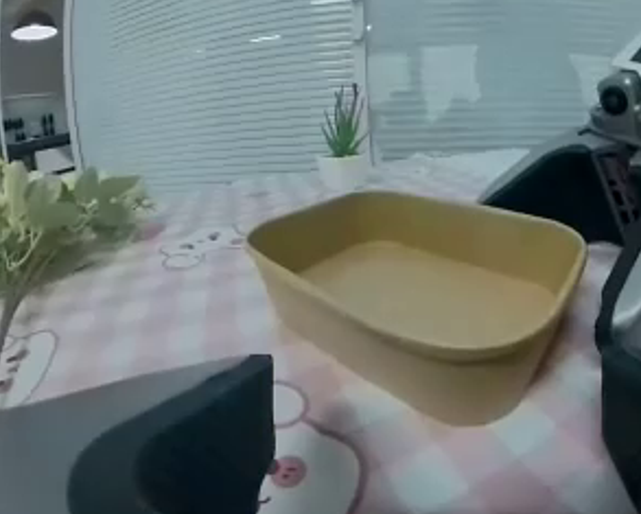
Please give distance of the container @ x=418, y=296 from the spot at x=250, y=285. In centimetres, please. 12.0
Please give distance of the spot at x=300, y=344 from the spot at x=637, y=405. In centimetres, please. 15.0
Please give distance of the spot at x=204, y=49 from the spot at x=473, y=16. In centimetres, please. 73.2
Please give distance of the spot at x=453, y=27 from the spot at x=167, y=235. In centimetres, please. 69.2
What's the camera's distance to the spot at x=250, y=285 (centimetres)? 24.4
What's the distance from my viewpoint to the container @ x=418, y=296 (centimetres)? 18.2
